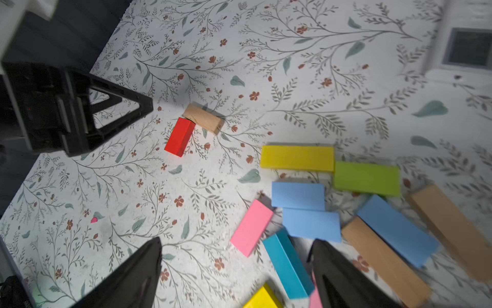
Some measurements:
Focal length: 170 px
The overall length of the yellow block located at column 296, row 158 works out to 0.09 metres.
The depth of the green block located at column 366, row 179 is 0.19 metres.
The width across the yellow block located at column 296, row 158 works out to 0.03 metres.
Going straight from the building blocks located at column 306, row 221 to the pink block located at column 251, row 227 covers 0.07 metres.
